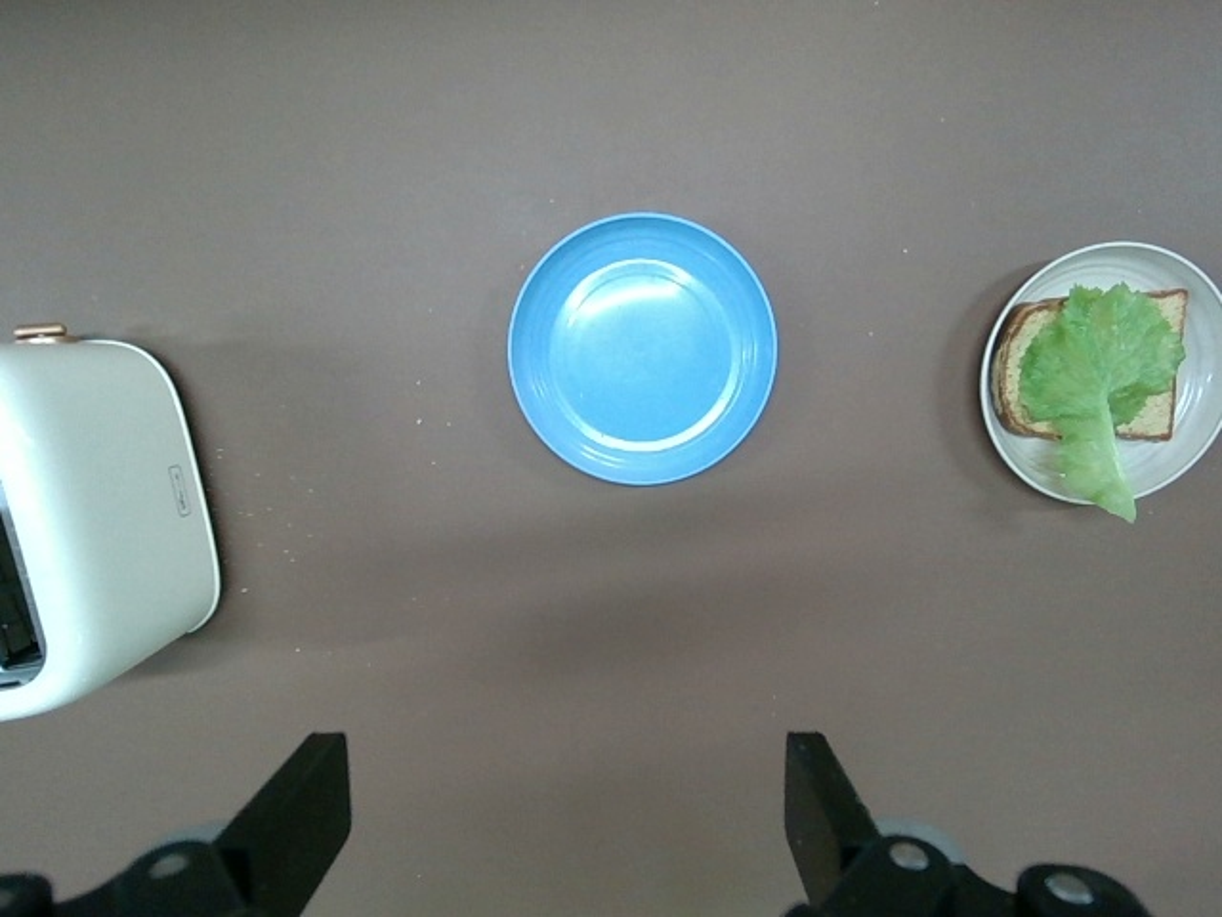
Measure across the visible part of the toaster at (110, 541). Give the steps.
Real span ~ 23.4 cm
Edge pixels: (110, 341), (110, 679)
Apparent span = 679 - 341 = 338 px
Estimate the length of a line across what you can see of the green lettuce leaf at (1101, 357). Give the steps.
Real span ~ 14.6 cm
Edge pixels: (1065, 482), (1123, 286)
Apparent span = sqrt((1123 - 1065)**2 + (482 - 286)**2) = 204 px
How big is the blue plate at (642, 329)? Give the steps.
Real span ~ 19.9 cm
Edge pixels: (642, 214), (642, 484)
Apparent span = 484 - 214 = 270 px
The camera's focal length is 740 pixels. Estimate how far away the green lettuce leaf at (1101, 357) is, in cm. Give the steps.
Depth = focal length * real span / apparent span = 740 * 14.6 / 204 = 53.0 cm
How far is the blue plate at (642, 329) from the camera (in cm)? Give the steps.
Depth = focal length * real span / apparent span = 740 * 19.9 / 270 = 54.5 cm
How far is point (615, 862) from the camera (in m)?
0.63
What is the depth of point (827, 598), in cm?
60.2
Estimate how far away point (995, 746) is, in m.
0.62
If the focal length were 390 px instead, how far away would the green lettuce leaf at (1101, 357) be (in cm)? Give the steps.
Depth = focal length * real span / apparent span = 390 * 14.6 / 204 = 27.9 cm
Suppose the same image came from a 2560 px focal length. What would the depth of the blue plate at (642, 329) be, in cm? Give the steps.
Depth = focal length * real span / apparent span = 2560 * 19.9 / 270 = 188.7 cm
